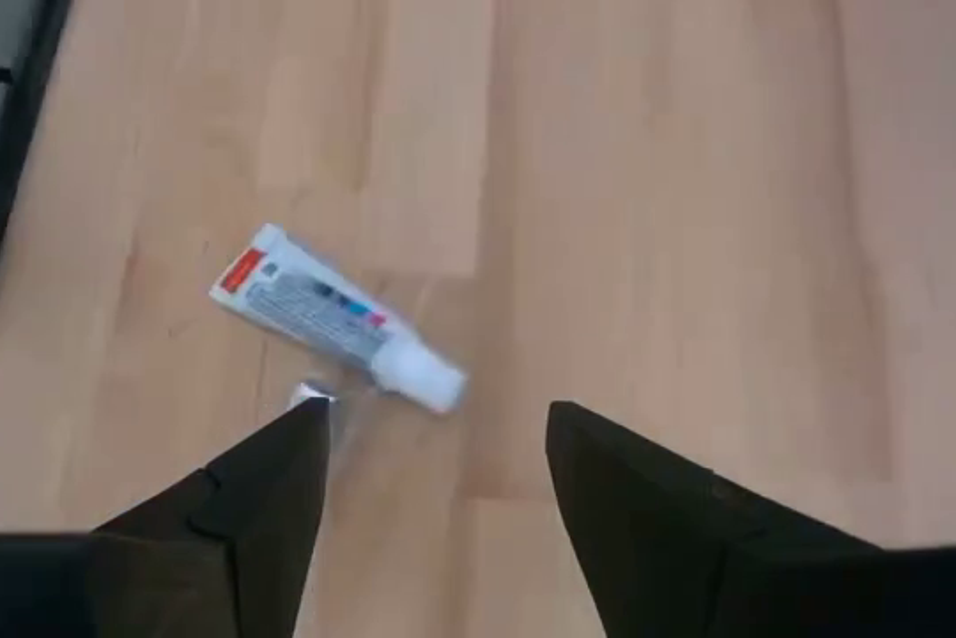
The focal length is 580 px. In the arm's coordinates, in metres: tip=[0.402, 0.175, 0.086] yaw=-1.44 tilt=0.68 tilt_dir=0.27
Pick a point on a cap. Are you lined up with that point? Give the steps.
Cap: at (413, 373)
Going straight down, the gripper lands at: (458, 458)
Gap right in the picture ≈ -0.013 m
Gap up in the picture ≈ 0.025 m
Picture right, in the arm's axes = (cos(yaw), sin(yaw)) = (cos(-1.44), sin(-1.44)) = (0.130, -0.991)
Picture up, in the arm's axes = (-sin(yaw), cos(yaw)) = (0.991, 0.130)
Move = gap right × picture right + gap up × picture up = -0.013 × (0.130, -0.991) + 0.025 × (0.991, 0.130) = (0.023, 0.016) m
New position = tip + move = (0.402, 0.175) + (0.023, 0.016) = (0.425, 0.191) m
Length of the move = √(0.023² + 0.016²) = 0.028 m
Lined up (within 0.02 m)? 0.028 ≥ 0.02, so no
